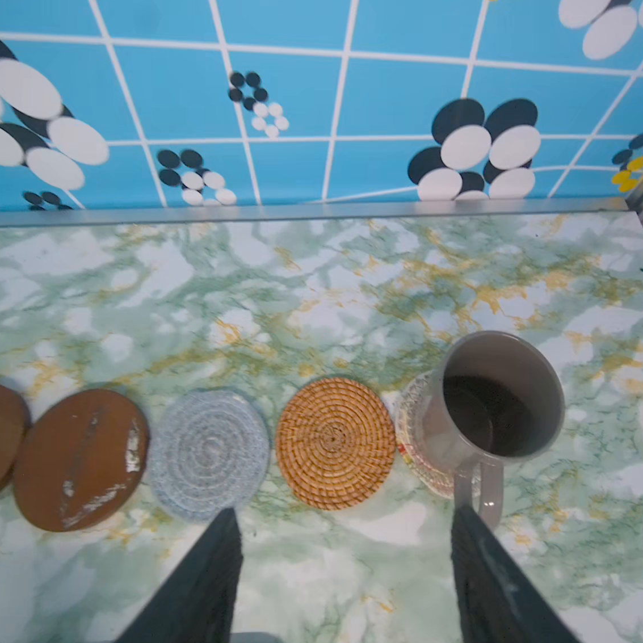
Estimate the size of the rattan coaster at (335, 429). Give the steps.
Physical size ≈ 10.5 cm
Edge pixels: (276, 452), (393, 435)
Size in the image = √((393 − 276)² + (452 − 435)²) = 118 px
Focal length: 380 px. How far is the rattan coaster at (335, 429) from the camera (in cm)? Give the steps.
Depth = focal length × physical size ÷ size in the image = 380 × 10.5 ÷ 118 = 33.8 cm
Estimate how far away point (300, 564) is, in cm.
30.3
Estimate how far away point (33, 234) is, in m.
0.441
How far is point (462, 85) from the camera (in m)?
0.375
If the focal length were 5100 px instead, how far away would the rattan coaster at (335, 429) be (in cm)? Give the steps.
Depth = focal length × physical size ÷ size in the image = 5100 × 10.5 ÷ 118 = 453.8 cm
